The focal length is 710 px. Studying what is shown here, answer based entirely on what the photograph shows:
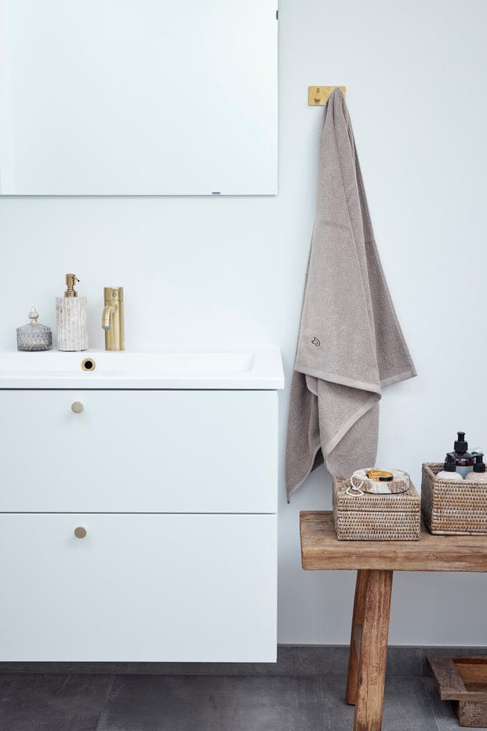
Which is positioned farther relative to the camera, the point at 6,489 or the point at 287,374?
the point at 287,374

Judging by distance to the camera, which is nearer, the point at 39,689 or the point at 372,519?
the point at 372,519

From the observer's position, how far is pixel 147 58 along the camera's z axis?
1828 millimetres

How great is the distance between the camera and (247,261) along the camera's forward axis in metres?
1.93

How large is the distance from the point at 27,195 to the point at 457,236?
3.82ft

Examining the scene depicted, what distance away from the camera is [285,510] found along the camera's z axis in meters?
2.03

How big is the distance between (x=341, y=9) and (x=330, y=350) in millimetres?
880

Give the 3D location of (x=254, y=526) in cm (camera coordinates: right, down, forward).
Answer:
(2, 35, 155)

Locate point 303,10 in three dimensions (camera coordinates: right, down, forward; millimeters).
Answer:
(156, -914, 1828)

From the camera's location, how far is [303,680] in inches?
78.9

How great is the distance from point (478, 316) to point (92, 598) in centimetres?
124

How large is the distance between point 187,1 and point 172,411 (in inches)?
41.7

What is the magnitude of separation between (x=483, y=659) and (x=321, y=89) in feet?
5.23

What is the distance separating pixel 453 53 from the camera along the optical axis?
184 cm

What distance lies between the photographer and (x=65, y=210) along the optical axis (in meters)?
1.91

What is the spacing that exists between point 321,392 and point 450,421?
1.40 ft

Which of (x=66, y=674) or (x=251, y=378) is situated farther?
(x=66, y=674)

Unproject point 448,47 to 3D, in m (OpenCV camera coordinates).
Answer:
(0.53, -0.82, 1.83)

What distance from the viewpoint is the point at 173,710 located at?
185 centimetres

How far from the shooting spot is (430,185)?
1.89 metres

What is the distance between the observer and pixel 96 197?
1.90 meters
